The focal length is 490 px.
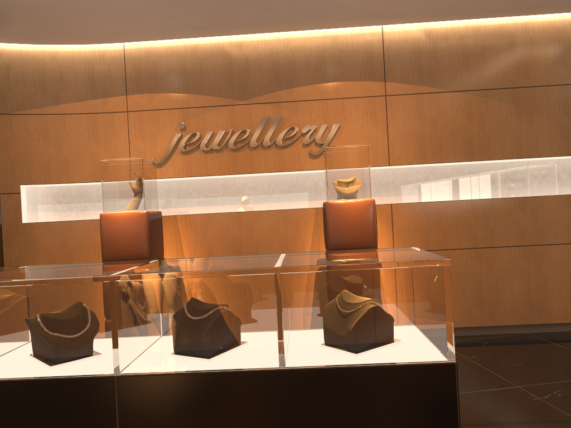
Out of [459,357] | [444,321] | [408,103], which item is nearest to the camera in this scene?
[444,321]

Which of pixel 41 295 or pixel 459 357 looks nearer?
pixel 41 295

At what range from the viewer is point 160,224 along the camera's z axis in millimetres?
4893

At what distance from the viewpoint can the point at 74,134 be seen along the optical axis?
5334 mm

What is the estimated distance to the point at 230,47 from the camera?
5.31 metres

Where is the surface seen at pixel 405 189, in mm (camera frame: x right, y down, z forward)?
(1276, -263, 5251)

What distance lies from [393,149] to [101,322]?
402 centimetres

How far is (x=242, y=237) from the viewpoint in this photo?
5.32m

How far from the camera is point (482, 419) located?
3225mm

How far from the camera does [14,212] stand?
5.19 m

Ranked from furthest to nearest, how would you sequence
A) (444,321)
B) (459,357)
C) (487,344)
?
1. (487,344)
2. (459,357)
3. (444,321)

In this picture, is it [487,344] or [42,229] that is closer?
[487,344]

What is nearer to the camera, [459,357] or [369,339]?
[369,339]

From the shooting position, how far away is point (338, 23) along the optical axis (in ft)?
16.5

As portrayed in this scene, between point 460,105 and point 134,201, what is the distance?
136 inches

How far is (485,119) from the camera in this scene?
5208mm

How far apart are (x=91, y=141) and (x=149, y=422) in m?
4.17

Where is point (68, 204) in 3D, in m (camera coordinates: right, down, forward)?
(-2.33, -0.11, 5.33)

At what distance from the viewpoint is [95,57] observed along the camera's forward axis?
536cm

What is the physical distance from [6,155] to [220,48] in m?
2.51

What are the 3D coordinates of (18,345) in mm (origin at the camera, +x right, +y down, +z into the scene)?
(-1001, 492, 1852)

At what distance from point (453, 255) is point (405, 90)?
182cm

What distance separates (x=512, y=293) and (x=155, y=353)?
4.44 meters
